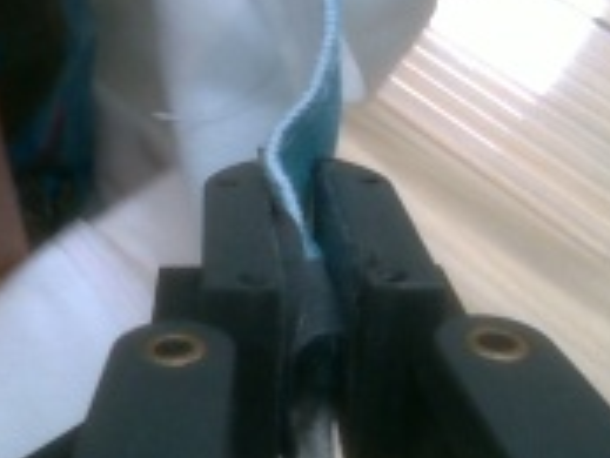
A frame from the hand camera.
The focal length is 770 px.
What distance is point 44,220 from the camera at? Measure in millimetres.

Estimated at 228 millimetres.

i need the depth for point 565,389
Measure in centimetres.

6.7 centimetres or so.

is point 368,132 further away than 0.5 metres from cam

No.

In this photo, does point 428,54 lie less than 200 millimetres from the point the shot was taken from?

No.

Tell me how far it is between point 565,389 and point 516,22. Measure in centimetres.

Estimated: 29.3 centimetres.

